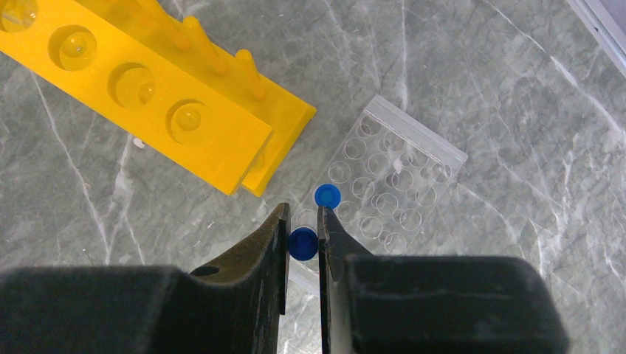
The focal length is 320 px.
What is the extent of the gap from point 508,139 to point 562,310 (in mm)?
141

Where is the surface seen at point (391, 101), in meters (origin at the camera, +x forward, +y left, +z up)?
(0.248, -0.056, 0.057)

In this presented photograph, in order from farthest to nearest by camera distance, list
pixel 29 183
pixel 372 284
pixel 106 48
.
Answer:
pixel 29 183 > pixel 106 48 > pixel 372 284

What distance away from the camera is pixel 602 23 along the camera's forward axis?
0.262m

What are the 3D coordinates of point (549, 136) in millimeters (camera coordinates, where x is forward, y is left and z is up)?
(254, -185, 32)

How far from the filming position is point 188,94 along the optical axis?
14.9 centimetres

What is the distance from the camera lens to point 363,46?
0.815 ft

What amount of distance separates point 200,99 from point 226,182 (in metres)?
0.041

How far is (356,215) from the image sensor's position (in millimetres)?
243

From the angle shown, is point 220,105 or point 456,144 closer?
point 220,105

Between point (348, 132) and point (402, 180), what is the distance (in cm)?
5.6

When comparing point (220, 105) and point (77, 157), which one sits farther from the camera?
point (77, 157)

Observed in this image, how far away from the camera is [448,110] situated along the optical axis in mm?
250

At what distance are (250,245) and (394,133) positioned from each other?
0.176 meters

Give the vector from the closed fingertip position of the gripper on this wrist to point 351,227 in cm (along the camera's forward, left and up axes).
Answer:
(9.3, -3.1, -2.1)

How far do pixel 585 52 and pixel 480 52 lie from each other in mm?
89

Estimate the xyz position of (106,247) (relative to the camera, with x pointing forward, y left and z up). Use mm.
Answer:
(233, 155, -53)

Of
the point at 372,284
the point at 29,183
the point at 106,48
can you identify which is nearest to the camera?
the point at 372,284

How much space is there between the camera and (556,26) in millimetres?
258

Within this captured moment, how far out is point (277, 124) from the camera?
0.228 meters

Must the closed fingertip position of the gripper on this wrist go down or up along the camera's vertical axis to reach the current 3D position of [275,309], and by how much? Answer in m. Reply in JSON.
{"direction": "down", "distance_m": 0.020}

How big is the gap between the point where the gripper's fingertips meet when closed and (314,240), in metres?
0.016

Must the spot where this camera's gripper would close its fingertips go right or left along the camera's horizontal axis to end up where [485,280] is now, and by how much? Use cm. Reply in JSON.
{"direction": "right", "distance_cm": 2.3}

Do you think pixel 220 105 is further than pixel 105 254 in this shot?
No

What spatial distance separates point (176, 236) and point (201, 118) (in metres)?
0.121

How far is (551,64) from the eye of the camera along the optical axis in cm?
25.6

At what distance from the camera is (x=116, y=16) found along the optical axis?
224 mm
